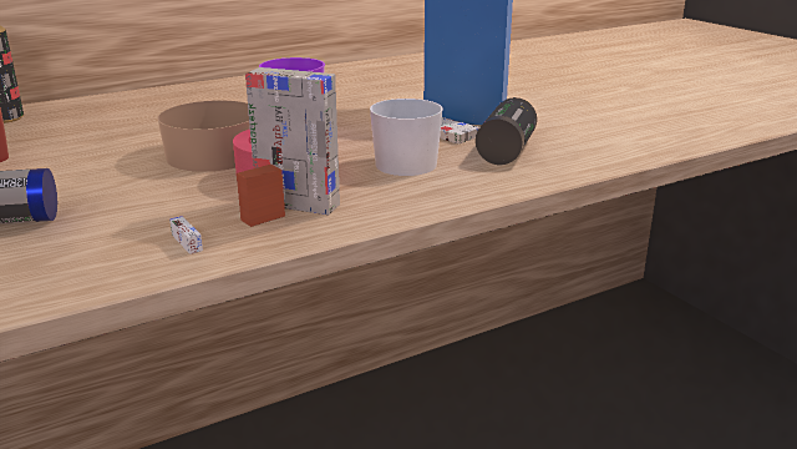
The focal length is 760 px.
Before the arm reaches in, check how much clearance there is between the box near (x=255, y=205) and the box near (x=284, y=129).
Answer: 0.8 cm
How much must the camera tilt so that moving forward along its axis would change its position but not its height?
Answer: 25 degrees
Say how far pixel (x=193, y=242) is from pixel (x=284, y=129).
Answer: 15.3 cm
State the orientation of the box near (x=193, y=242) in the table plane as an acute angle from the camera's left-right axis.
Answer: 56 degrees
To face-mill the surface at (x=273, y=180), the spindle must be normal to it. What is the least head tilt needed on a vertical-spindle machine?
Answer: 90 degrees
